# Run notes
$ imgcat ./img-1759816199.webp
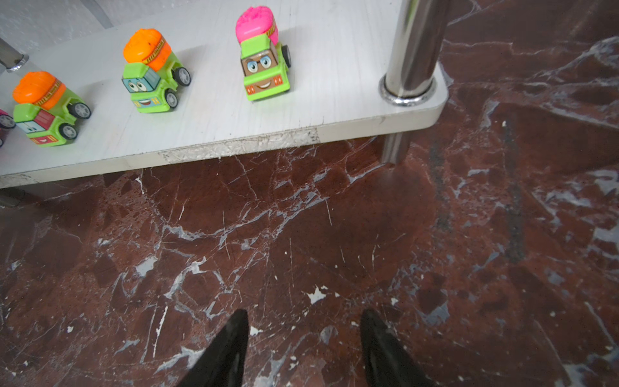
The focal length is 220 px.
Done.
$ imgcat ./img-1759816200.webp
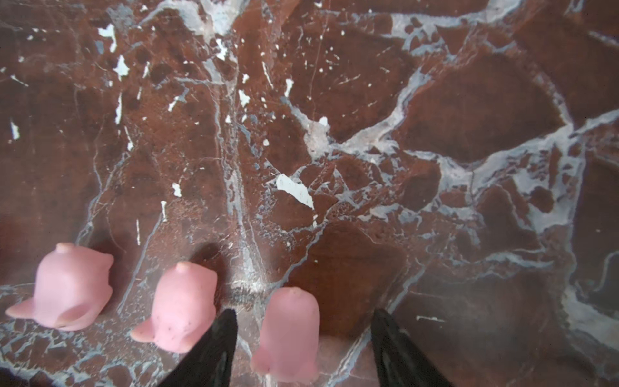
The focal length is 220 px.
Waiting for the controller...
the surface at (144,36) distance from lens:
14 cm
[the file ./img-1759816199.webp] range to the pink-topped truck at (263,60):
13 cm
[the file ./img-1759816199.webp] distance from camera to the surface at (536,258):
14 cm
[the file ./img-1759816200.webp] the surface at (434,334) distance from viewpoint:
13 cm
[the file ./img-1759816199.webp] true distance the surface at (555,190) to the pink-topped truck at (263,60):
21 cm
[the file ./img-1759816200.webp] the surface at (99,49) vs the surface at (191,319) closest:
the surface at (191,319)
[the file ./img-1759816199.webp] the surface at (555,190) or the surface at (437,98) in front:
the surface at (437,98)
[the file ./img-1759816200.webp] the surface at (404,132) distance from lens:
13 cm
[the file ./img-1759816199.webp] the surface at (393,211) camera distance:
17 cm
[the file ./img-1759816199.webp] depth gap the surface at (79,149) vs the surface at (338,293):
3 cm
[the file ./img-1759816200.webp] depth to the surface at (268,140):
13 cm
